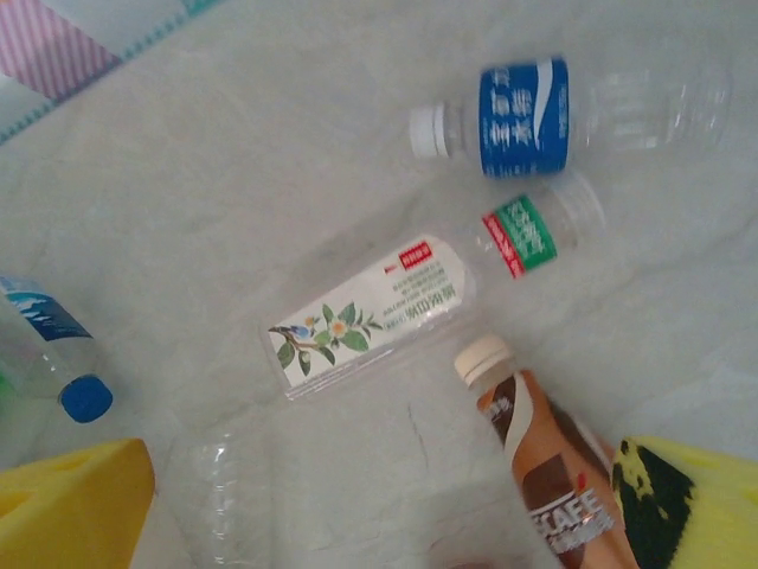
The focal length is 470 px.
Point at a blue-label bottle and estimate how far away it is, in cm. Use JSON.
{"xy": [521, 101], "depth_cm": 24.3}
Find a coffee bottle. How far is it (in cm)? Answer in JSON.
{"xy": [557, 486], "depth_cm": 22.5}
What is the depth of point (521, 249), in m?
0.249
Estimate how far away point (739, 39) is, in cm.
27.3
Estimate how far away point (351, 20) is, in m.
0.358
